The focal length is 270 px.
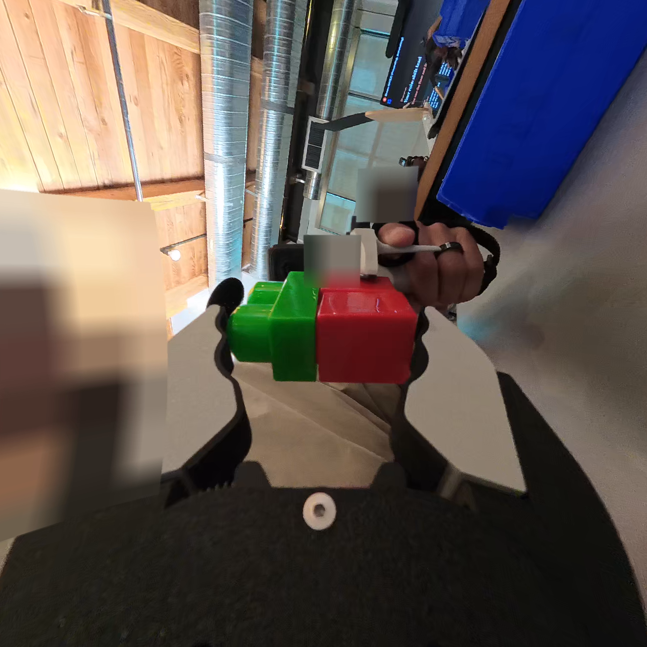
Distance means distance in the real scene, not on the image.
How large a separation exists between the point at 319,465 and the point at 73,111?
293.4 cm

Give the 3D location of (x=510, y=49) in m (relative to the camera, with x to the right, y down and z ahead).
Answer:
(0.161, -0.236, 0.234)

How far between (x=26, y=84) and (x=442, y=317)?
2.87 meters

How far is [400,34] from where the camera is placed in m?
2.82

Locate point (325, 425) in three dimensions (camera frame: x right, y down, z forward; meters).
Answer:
(0.002, 0.137, 0.365)

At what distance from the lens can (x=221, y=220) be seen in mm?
3002

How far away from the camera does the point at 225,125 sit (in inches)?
98.42

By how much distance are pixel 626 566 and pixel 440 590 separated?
34mm

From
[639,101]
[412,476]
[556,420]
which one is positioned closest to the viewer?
[412,476]

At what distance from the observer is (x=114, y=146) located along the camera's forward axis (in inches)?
89.13

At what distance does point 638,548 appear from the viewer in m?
0.09

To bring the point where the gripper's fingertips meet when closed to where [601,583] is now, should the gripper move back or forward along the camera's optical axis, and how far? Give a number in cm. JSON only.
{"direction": "back", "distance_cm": 9.9}

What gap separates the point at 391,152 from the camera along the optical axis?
14.888ft

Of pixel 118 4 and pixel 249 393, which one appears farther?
pixel 118 4

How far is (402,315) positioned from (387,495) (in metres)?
0.07

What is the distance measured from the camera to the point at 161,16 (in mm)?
1963

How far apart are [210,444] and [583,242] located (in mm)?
259

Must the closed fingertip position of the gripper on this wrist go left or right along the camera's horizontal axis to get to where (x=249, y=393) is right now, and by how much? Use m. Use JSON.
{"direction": "left", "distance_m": 0.108}

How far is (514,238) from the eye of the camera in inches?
12.97

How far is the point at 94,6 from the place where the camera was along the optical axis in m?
1.62

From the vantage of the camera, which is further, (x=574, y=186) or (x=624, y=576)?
(x=574, y=186)

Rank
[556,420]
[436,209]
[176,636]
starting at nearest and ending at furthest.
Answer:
[176,636]
[556,420]
[436,209]

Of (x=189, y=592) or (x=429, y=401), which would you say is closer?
(x=189, y=592)

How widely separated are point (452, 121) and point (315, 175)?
4.26 meters

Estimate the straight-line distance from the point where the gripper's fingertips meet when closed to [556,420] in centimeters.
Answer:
14.1

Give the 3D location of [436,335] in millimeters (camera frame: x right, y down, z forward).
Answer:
(42, 4, 102)

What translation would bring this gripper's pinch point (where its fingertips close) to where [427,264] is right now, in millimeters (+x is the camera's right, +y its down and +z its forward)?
(81, -36, 67)
